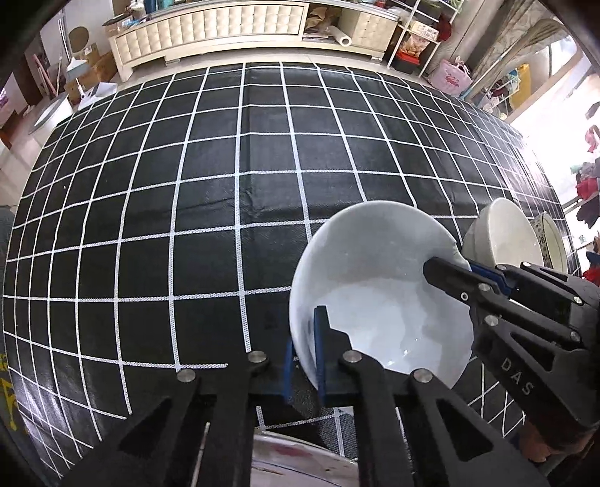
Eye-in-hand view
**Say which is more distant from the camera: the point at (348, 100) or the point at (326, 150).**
The point at (348, 100) is the farther one.

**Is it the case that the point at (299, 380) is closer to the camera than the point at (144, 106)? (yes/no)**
yes

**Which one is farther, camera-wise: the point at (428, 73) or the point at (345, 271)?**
I'd go with the point at (428, 73).

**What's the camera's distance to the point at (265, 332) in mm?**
140 millimetres.

